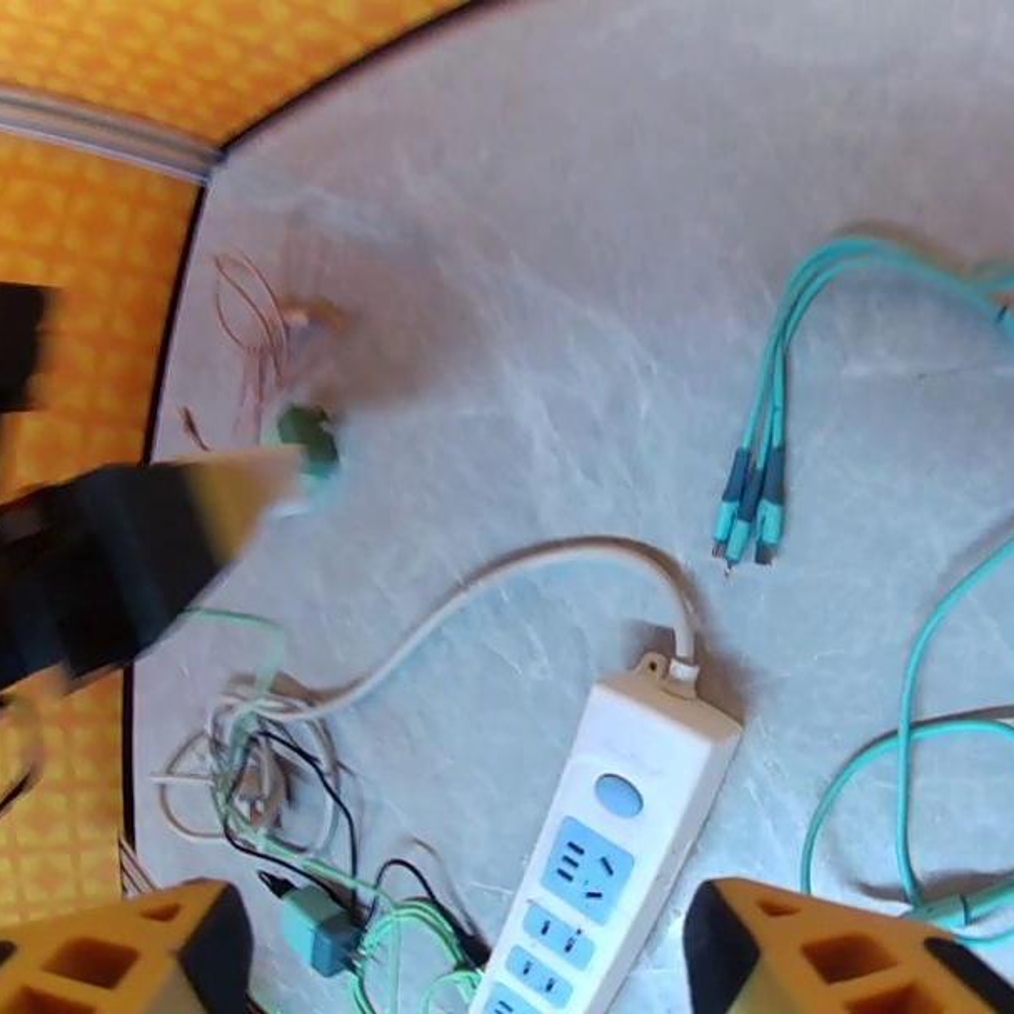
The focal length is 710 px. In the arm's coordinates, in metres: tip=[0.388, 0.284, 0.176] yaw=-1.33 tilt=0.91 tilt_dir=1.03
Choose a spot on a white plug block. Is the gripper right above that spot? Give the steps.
White plug block: at (649, 757)
Where the gripper would land: (809, 729)
Gap right in the image ~ -0.047 m
Gap up in the image ~ -0.007 m
Image right, in the arm's axes = (cos(yaw), sin(yaw)) = (cos(-1.33), sin(-1.33)) = (0.238, -0.971)
Image up, in the arm's axes = (-sin(yaw), cos(yaw)) = (0.971, 0.238)
Move = gap right * image right + gap up * image up = -0.047 * (0.238, -0.971) + (-0.007) * (0.971, 0.238) = (-0.018, 0.044) m
Goal = tip + move = (0.388, 0.284) + (-0.018, 0.044) = (0.370, 0.328) m
Length of the move = sqrt((-0.018)**2 + 0.044**2) = 0.048 m
Lined up (within 0.02 m)? 0.048 >= 0.02, so no
